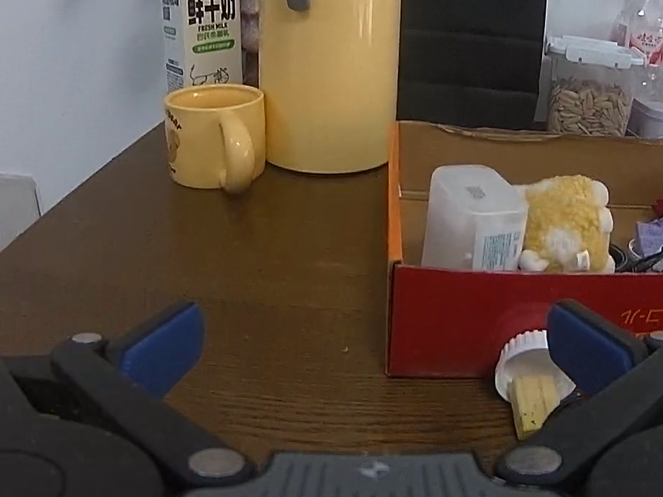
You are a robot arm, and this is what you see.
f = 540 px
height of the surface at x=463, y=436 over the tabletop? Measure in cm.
around 0.0cm

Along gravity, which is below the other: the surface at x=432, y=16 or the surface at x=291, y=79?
the surface at x=291, y=79

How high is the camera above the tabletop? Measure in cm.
around 20.2cm

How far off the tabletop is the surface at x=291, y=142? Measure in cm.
around 3.2cm

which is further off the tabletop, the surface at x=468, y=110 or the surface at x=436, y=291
the surface at x=436, y=291

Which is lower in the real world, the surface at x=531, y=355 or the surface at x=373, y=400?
the surface at x=373, y=400

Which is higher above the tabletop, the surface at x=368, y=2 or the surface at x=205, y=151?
the surface at x=368, y=2

